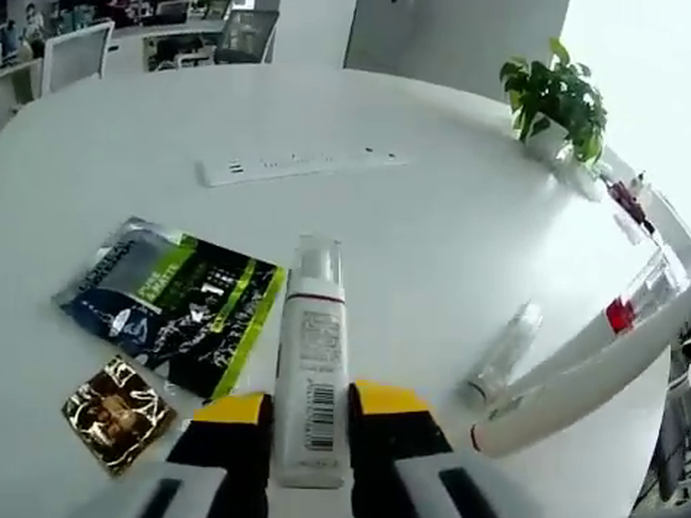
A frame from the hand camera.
Is it the power strip at pixel (298, 165) or the surface at (509, 376) that's closer to the camera? -> The surface at (509, 376).
Can you measure the surface at (229, 301) to the small gold packet at pixel (118, 413)? Round it. -> 11 cm.
Is the distance from the camera to the white table at pixel (444, 232) smaller than the distance from the camera to the small gold packet at pixel (118, 413)? Write 1 for yes and 0 for no. -> 0
Let me know the depth of the surface at (114, 57). Round it. -> 118 cm.
How far into the scene is the white pump bottle at pixel (312, 377), counting from the camera? Round it. -> 11 cm.
